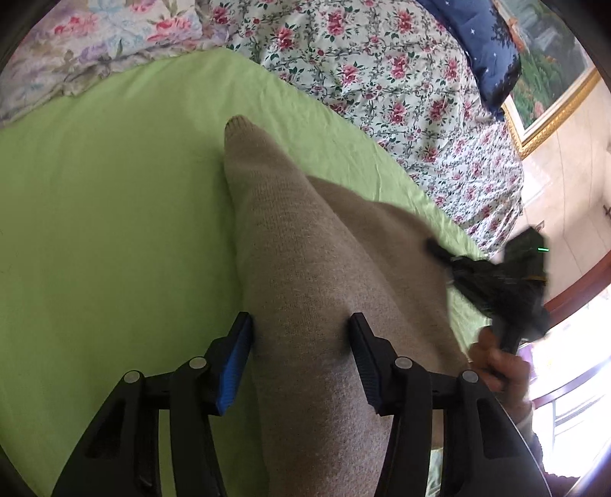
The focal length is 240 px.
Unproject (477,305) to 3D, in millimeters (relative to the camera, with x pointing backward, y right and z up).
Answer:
(-200, 191, -51)

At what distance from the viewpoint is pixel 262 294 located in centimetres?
12.9

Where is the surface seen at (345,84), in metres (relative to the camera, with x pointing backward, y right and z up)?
(-0.396, 0.095, 0.367)

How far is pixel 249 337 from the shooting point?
0.372ft

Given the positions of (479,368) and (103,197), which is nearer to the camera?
(103,197)

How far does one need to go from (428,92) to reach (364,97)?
0.156 metres

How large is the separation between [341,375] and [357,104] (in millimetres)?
532

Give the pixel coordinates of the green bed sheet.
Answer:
(96, 237)

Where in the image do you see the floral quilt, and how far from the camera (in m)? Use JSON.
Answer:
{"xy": [401, 76], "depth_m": 0.358}

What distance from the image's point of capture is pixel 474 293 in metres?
0.187

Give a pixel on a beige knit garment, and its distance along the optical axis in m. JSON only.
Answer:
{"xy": [305, 290], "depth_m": 0.125}

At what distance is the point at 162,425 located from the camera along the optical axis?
0.320 feet

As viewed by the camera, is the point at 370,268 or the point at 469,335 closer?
the point at 370,268

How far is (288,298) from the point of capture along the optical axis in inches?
4.84

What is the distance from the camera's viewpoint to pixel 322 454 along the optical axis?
8.5cm

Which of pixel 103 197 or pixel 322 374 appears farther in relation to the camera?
pixel 103 197

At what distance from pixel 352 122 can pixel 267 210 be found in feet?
1.490

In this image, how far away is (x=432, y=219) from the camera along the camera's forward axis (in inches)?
22.57

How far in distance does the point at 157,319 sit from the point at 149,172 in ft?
0.417

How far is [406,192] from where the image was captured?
519 mm
